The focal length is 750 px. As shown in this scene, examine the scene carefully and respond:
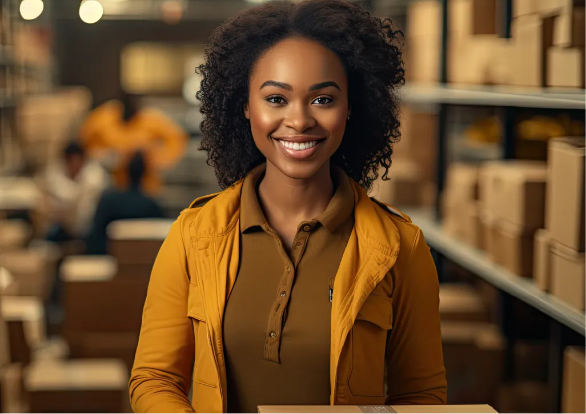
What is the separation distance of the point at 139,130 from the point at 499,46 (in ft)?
13.6

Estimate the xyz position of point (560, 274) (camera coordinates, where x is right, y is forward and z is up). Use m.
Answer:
(0.86, 2.41, -0.22)

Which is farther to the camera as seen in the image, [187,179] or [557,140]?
[187,179]

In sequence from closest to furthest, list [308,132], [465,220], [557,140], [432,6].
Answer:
[308,132] < [557,140] < [465,220] < [432,6]

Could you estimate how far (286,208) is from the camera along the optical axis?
59.4 inches

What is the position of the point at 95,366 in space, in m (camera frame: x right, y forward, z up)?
(-0.88, 3.32, -0.71)

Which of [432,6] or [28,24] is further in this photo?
[28,24]

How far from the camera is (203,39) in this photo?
10406 mm

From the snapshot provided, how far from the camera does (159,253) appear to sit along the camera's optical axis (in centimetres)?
152

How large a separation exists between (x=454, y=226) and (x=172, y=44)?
302 inches

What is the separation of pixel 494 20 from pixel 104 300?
7.58ft

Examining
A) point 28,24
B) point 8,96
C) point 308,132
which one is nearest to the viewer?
point 308,132

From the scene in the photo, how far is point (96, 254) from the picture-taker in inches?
200

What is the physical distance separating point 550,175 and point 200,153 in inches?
274

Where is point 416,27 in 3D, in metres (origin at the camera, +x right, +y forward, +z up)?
(0.78, 4.74, 1.14)

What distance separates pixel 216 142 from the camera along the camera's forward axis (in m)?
1.62

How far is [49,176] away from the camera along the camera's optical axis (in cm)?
600

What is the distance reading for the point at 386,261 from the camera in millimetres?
1420

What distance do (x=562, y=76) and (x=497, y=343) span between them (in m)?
1.40

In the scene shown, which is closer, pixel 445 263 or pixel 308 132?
pixel 308 132

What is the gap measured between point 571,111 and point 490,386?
142 cm

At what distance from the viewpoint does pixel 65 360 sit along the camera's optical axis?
3506 mm

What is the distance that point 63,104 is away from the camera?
870 centimetres
